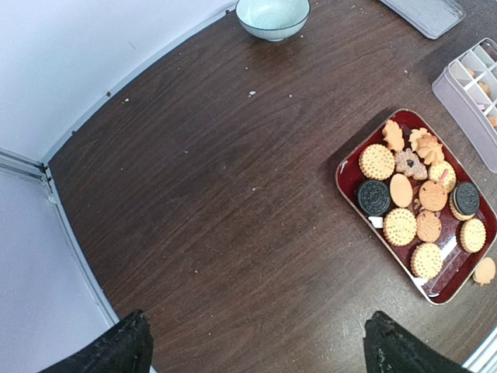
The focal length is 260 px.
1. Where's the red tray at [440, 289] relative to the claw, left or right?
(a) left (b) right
(b)
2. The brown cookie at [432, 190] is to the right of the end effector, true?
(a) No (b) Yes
(b)
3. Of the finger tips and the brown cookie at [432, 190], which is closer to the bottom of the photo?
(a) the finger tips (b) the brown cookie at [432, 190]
(a)
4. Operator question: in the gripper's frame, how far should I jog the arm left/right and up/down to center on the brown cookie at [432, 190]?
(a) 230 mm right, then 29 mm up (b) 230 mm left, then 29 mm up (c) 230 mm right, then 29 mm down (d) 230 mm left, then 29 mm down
(c)
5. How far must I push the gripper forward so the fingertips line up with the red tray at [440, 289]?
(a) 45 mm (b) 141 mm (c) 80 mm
(b)
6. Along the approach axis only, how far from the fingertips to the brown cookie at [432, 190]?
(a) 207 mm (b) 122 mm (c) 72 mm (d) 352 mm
(a)
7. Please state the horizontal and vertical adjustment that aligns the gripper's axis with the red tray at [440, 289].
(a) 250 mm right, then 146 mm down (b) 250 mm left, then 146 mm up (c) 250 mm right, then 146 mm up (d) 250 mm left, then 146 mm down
(a)
